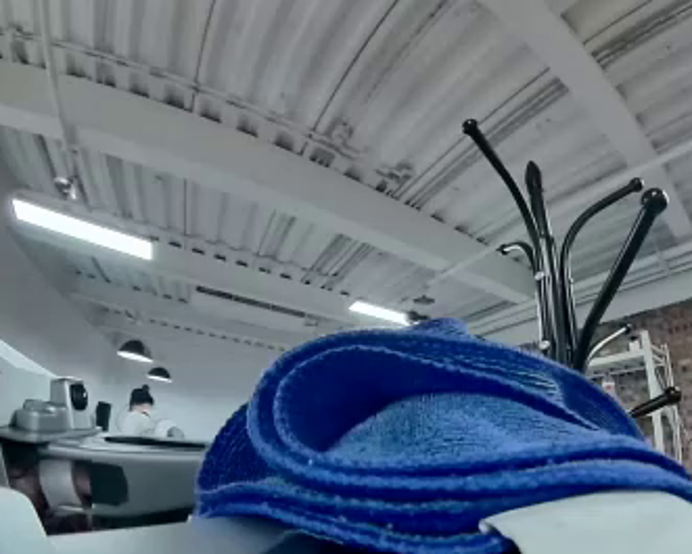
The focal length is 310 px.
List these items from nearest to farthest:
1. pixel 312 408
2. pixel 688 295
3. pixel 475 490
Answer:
1. pixel 475 490
2. pixel 312 408
3. pixel 688 295

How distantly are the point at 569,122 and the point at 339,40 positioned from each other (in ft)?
3.875

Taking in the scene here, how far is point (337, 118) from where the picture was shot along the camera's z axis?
1708 millimetres

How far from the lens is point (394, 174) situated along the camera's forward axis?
78.58 inches

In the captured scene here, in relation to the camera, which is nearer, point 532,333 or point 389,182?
point 389,182

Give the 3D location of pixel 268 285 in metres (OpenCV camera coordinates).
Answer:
(-0.820, 0.081, 3.539)

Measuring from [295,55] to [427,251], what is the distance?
139.3cm

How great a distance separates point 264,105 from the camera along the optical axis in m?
1.718

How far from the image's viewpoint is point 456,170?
183.0 cm

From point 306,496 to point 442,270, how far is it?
236.7cm

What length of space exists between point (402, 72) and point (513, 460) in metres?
1.672

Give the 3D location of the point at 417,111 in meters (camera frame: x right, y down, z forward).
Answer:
(0.315, -0.858, 1.555)

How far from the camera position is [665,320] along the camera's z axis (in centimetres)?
155.8

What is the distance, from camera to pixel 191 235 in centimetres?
303.1

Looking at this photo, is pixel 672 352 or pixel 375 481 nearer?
pixel 375 481

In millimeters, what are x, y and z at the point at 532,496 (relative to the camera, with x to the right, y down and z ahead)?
(40, 51, 53)

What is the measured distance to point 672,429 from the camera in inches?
47.50

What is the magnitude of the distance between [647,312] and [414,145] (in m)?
2.199

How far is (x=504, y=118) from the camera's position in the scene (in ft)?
4.682

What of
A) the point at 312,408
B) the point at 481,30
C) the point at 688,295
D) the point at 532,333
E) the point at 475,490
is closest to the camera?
the point at 475,490

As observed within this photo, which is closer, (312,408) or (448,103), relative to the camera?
(312,408)

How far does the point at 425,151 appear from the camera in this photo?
1774mm

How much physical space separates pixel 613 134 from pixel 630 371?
1.833 meters
